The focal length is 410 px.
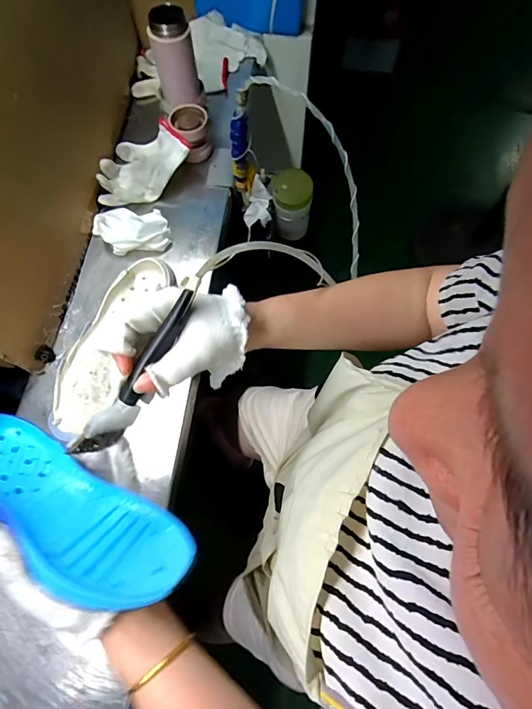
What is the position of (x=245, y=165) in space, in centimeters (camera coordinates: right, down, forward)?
(-3.3, -31.5, 67.7)

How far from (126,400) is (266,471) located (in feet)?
1.396

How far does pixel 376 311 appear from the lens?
0.384 meters

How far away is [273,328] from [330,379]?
0.241 ft

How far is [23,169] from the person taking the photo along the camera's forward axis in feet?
1.816

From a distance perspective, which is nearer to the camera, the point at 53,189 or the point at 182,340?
the point at 182,340

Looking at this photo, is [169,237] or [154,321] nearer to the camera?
[154,321]

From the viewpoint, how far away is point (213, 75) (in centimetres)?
83.2

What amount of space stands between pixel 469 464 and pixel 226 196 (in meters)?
0.712

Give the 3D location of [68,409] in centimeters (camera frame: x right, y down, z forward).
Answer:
(-27.4, 7.6, 56.4)

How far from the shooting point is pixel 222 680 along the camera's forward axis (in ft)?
1.083

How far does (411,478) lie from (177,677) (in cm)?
24.9

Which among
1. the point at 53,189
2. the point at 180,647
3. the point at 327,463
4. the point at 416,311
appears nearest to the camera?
the point at 327,463

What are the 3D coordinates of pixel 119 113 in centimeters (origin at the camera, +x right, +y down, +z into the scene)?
(-27.4, -44.9, 76.0)

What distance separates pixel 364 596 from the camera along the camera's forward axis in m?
0.233

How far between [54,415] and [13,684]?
310 millimetres

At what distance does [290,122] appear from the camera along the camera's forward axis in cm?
95.2

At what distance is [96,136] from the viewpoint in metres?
0.680

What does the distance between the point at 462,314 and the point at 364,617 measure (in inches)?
9.06

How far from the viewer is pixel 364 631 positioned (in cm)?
22.0

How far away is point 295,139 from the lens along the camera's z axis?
3.288 feet

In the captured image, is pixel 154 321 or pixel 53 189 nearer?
pixel 154 321

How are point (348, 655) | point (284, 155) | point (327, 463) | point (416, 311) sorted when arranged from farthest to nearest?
point (284, 155) > point (416, 311) > point (327, 463) > point (348, 655)
